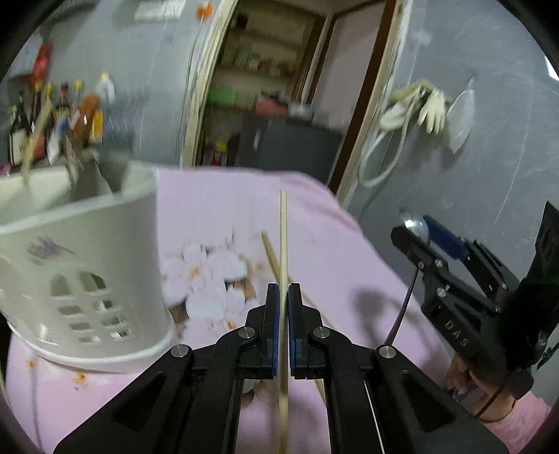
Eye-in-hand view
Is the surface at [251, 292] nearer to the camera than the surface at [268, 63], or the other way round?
the surface at [251, 292]
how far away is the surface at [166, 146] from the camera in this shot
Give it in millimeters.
617 mm
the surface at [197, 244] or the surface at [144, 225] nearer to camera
the surface at [144, 225]
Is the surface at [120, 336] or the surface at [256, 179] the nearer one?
the surface at [120, 336]
